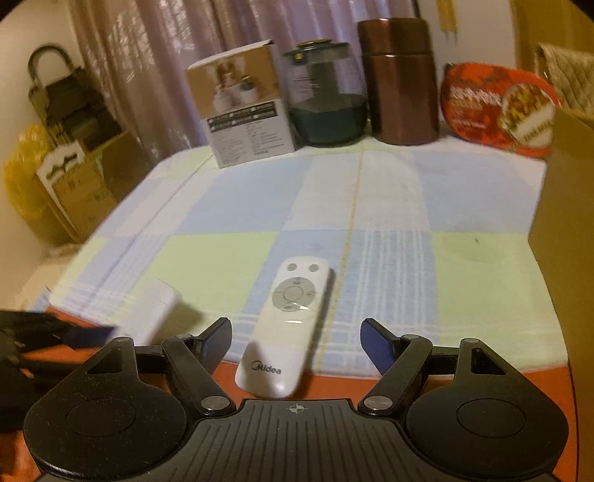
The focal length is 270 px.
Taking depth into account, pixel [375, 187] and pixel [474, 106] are 223 millimeters apart.
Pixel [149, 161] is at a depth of 1539 millimeters.
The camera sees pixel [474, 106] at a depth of 301 millimeters.
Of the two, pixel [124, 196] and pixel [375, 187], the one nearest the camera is pixel [375, 187].
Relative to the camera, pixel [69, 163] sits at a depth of 997 millimeters.
